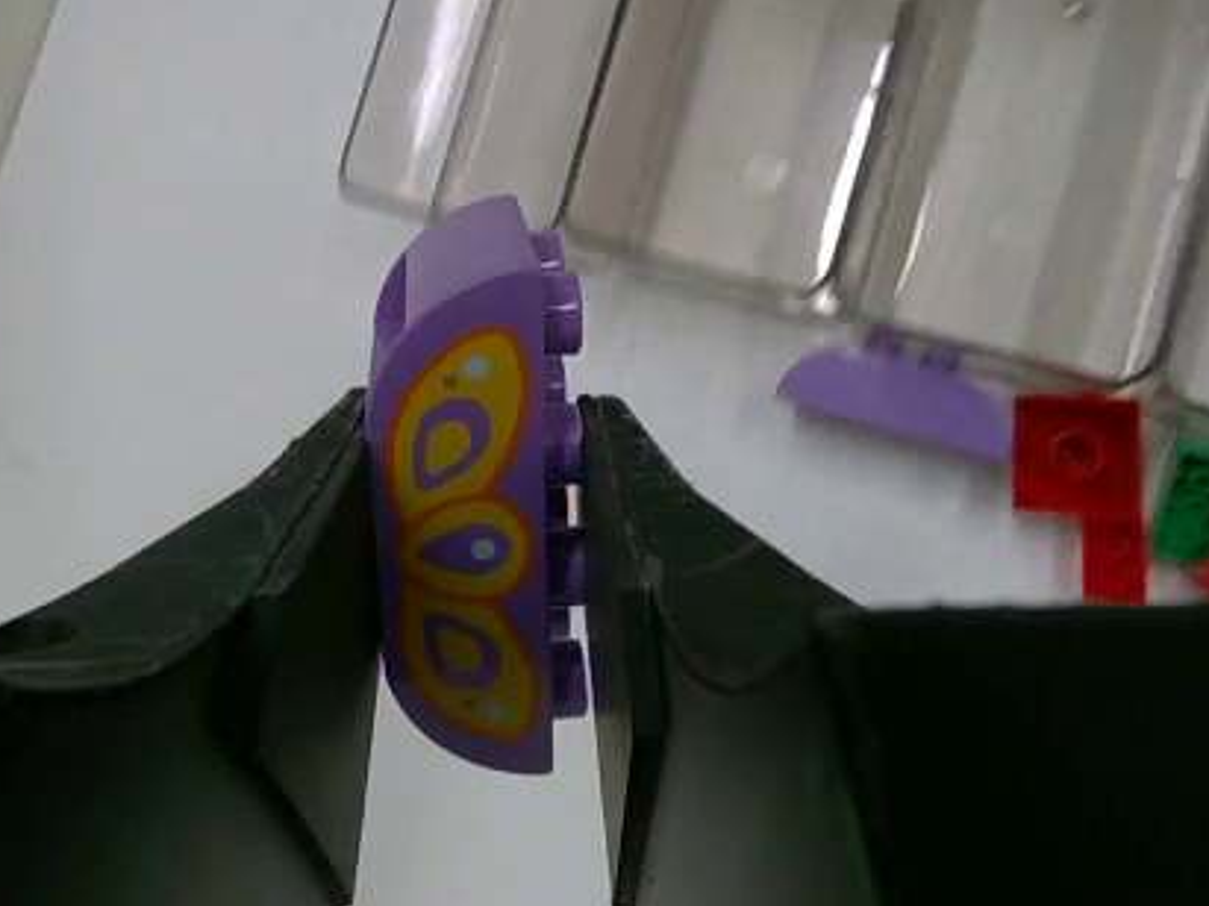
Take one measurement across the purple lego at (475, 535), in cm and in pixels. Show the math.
True span ≈ 6.3 cm
Edges: (471, 204), (479, 763)
Span in pixels = sqrt((479 - 471)^2 + (763 - 204)^2) = 559 px
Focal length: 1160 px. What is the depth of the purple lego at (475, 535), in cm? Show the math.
Distance from the camera = focal length * true span / span in pixels = 1160 * 6.3 / 559 = 13.1 cm
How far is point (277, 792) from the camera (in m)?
0.079
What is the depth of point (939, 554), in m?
0.335
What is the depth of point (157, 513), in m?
0.442
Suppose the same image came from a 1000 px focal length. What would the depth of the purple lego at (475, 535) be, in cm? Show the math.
Distance from the camera = focal length * true span / span in pixels = 1000 * 6.3 / 559 = 11.3 cm
